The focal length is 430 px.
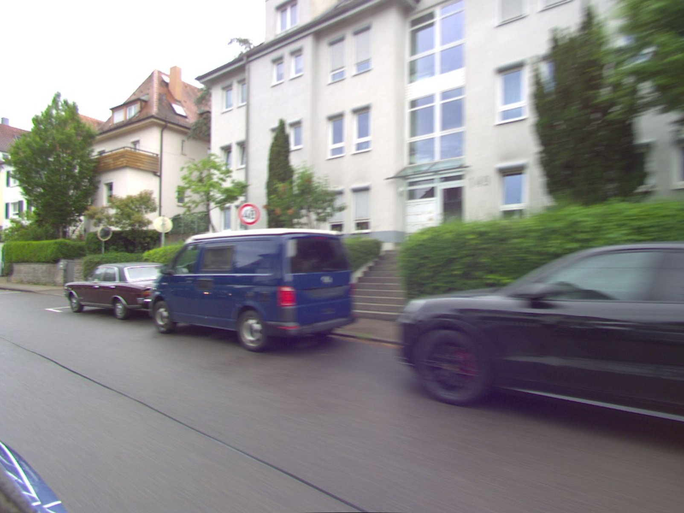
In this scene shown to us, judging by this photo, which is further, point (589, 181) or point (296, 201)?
point (296, 201)

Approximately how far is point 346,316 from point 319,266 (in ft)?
3.38

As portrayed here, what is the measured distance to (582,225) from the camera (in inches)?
270

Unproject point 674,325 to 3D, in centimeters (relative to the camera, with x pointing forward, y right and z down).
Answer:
(314, 251, 51)

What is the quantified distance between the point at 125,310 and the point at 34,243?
19217 mm

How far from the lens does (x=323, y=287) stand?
23.2 feet

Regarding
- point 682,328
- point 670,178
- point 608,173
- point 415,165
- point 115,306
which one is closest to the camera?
point 682,328

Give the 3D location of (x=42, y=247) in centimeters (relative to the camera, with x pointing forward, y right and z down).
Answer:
(2418, -1656, -46)

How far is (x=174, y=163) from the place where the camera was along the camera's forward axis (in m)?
28.2

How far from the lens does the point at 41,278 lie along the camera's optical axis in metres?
24.5

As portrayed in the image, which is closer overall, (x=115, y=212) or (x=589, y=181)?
(x=589, y=181)

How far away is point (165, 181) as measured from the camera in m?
27.7

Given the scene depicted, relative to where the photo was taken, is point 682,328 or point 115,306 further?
point 115,306

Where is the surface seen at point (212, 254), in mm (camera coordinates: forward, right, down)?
(8078, -2431, -31)

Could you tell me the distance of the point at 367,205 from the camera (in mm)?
14911

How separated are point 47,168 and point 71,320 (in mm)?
17976

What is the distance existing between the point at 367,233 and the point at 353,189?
1666 millimetres

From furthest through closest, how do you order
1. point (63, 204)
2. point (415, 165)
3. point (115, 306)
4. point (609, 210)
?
point (63, 204) > point (415, 165) > point (115, 306) > point (609, 210)

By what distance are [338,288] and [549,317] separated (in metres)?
4.10

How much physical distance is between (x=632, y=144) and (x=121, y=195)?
26126 mm

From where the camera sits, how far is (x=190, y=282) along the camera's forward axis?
8.28 metres

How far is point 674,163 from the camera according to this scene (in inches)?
361

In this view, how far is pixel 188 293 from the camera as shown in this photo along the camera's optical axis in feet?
27.1
